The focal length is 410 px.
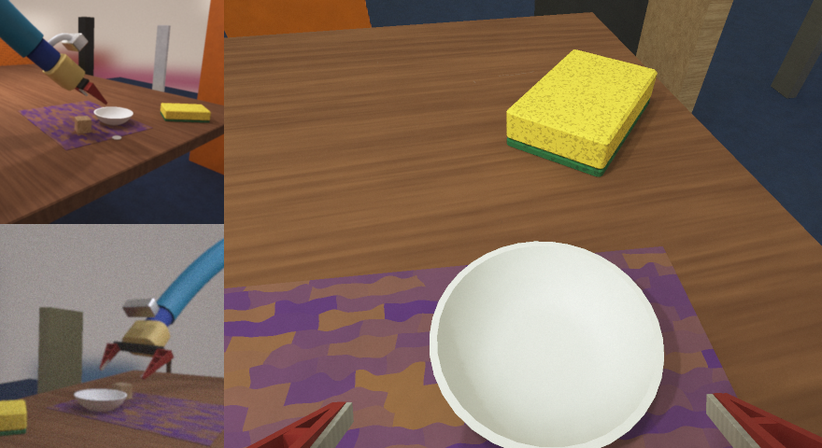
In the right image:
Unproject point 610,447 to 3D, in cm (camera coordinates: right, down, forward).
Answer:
(3.4, 8.7, 15.9)

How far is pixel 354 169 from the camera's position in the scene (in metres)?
0.270

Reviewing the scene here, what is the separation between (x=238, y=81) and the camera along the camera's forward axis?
345 millimetres

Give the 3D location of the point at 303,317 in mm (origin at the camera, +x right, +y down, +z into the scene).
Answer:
(-104, 44, 193)

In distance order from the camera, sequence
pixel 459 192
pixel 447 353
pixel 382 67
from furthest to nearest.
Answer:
pixel 382 67
pixel 459 192
pixel 447 353

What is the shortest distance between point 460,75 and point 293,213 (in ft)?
0.623

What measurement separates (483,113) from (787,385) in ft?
0.841

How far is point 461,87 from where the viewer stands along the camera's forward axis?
1.140 feet

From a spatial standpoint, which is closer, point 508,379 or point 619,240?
point 508,379

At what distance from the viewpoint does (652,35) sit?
1.370 metres

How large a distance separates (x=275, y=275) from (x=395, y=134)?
5.14 inches

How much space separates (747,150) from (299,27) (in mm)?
1931

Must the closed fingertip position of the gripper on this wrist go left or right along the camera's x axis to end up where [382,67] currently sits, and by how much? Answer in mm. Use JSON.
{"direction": "left", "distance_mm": 128}

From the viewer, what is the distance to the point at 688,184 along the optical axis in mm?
269

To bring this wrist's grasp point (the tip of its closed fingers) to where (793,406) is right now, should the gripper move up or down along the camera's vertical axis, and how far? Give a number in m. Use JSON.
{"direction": "down", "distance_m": 0.027}

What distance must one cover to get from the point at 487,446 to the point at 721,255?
15.8 cm

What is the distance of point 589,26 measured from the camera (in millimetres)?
445

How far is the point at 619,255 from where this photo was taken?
8.84 inches

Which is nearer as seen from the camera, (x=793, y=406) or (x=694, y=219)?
(x=793, y=406)

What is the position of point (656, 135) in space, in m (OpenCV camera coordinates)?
(0.099, -0.066, 0.306)

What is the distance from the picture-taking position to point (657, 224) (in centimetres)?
24.3

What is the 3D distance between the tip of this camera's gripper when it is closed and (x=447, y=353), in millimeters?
61

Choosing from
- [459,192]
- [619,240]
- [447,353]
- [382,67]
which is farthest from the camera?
[382,67]

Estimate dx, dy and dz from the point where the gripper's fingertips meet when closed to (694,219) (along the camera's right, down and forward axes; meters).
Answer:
(0.101, -0.052, 0.135)

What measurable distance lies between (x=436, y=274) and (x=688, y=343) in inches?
4.99

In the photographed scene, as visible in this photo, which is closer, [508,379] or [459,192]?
[508,379]

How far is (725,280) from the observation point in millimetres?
216
